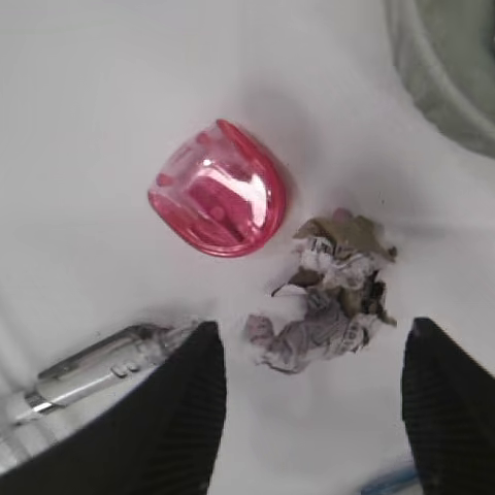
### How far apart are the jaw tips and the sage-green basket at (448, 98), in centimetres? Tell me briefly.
9.2cm away.

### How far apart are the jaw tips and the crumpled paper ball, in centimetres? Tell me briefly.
3.9cm away.

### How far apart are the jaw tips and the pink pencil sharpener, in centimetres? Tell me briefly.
6.1cm away.

